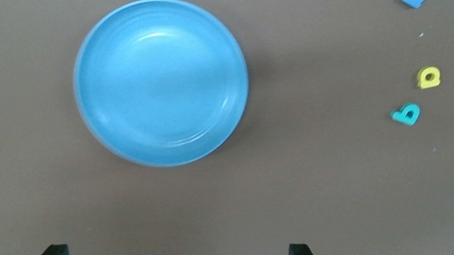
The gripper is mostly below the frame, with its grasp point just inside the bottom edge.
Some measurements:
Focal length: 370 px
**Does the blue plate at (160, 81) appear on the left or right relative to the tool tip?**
Going by the photo, left.

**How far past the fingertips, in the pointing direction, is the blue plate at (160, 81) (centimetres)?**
Roughly 28.9 cm ahead of the tips.

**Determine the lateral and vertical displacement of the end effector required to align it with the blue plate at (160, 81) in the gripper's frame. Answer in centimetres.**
It's 4.1 cm left and 7.4 cm up.

